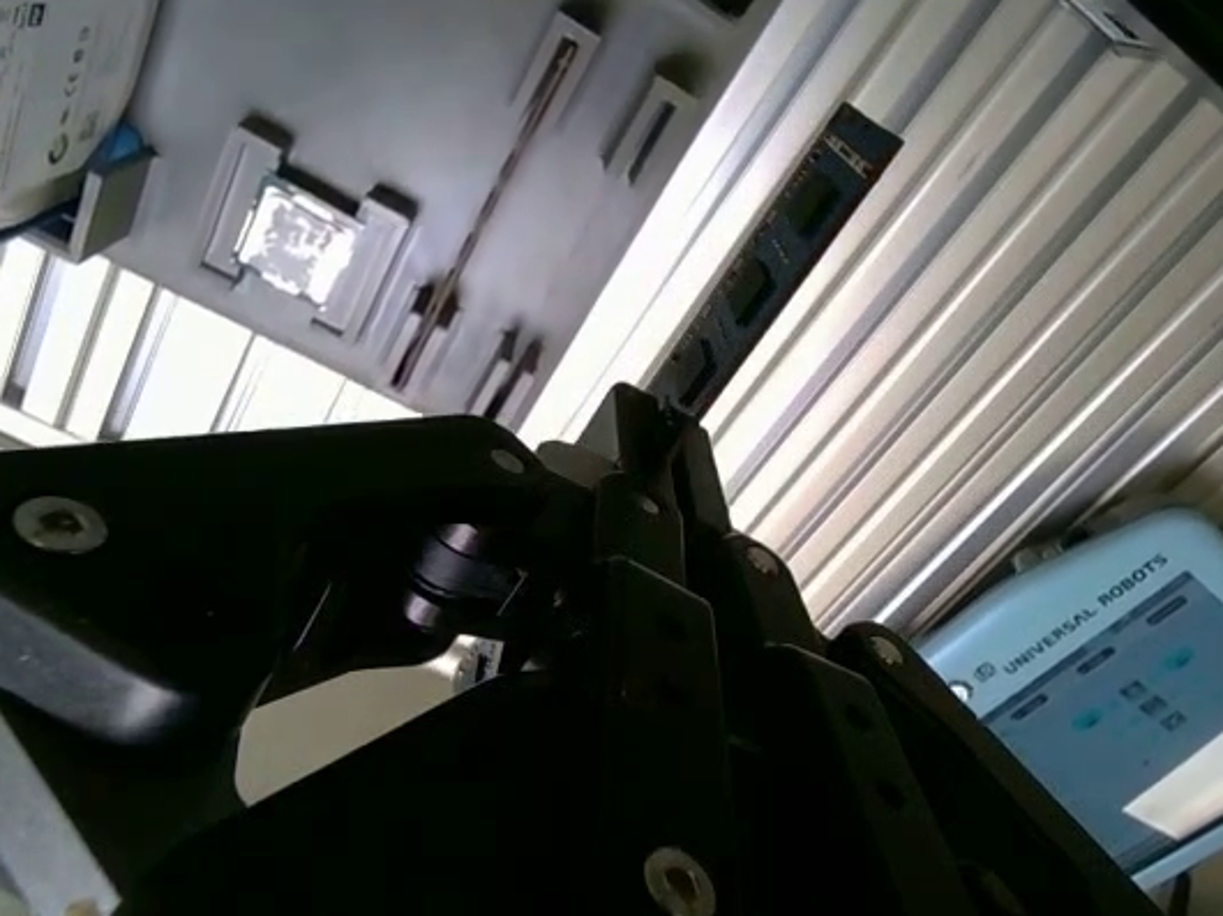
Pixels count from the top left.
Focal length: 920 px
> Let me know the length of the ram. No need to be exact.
About 0.05 metres.
